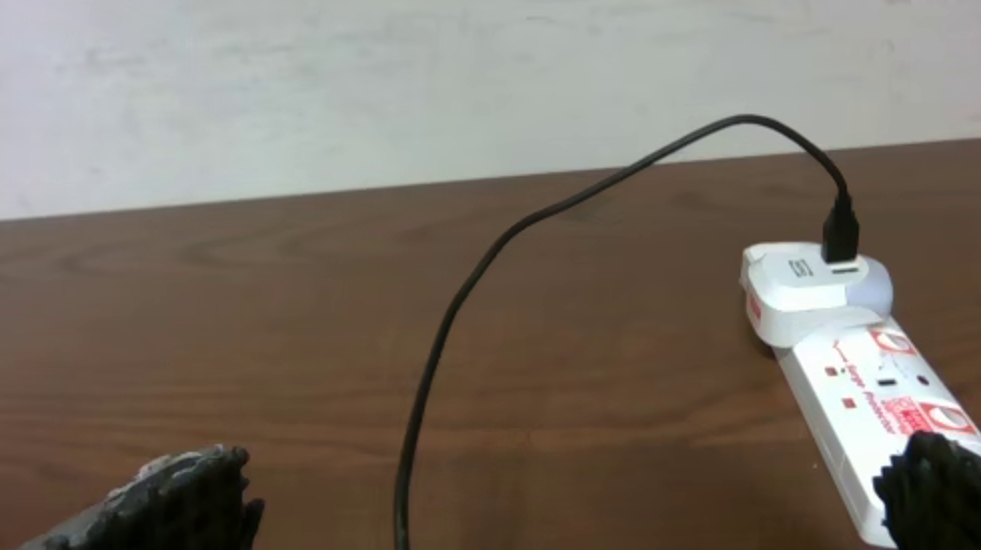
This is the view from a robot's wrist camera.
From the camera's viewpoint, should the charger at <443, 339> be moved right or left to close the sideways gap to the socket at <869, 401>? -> Right
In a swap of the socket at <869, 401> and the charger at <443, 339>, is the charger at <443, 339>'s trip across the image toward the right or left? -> Right
